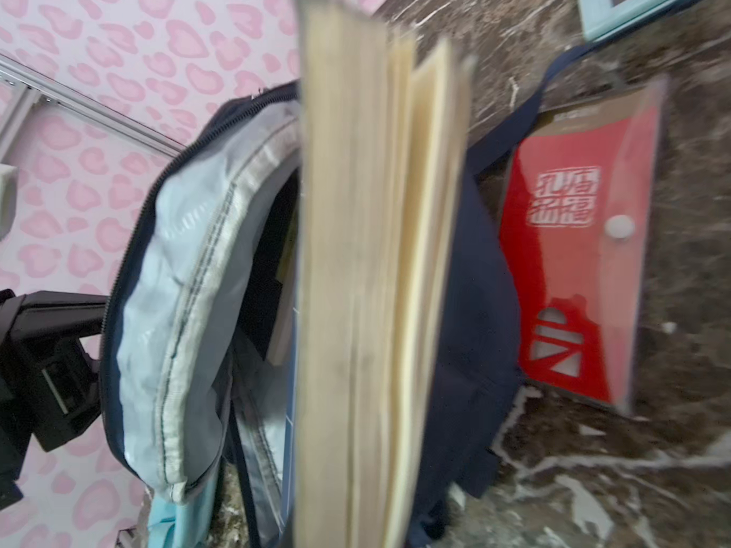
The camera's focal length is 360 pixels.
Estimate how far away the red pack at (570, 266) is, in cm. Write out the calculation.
Actual span ≈ 16.3 cm
Opposite edges: (556, 387), (590, 102)
Span in the image = √((590 − 556)² + (387 − 102)²) = 287 px
Distance from the camera = focal length × actual span ÷ span in the image = 360 × 16.3 ÷ 287 = 20.4 cm
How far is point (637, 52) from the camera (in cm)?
22.0
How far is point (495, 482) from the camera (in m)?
0.208
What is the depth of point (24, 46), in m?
0.664
